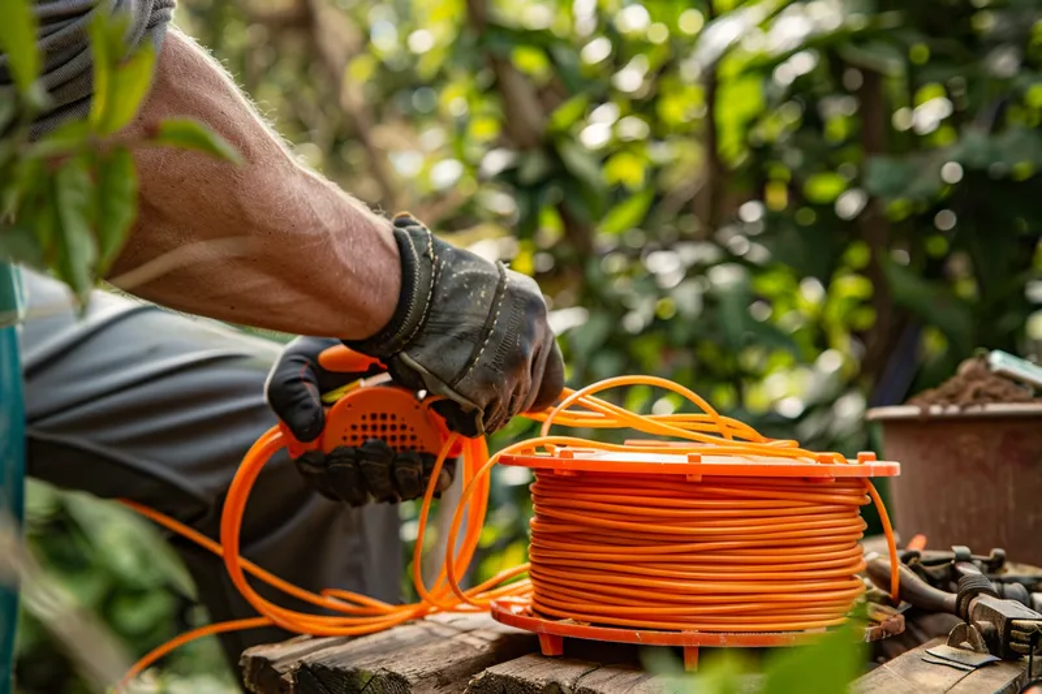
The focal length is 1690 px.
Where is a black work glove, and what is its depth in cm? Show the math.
Location: (468, 335)
Edge pixels: (395, 220), (528, 410)
Span in the image = √((528 − 395)² + (410 − 220)²) = 232 px
Real span ≈ 15.5 cm
Depth = focal length × real span ÷ span in the image = 1690 × 15.5 ÷ 232 = 112.9 cm
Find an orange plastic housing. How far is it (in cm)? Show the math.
Location: (702, 465)
Edge pixels: (499, 461), (898, 469)
Span in the image = √((898 − 499)² + (469 − 461)²) = 399 px
Real span ≈ 23.8 cm
Depth = focal length × real span ÷ span in the image = 1690 × 23.8 ÷ 399 = 100.8 cm
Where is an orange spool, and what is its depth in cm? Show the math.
Location: (692, 547)
Edge pixels: (532, 555), (887, 524)
Span in the image = √((887 − 532)² + (555 − 524)²) = 356 px
Real span ≈ 21.6 cm
Depth = focal length × real span ÷ span in the image = 1690 × 21.6 ÷ 356 = 102.5 cm
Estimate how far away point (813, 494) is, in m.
1.031
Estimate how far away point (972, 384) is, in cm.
132.9
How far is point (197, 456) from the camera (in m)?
1.450
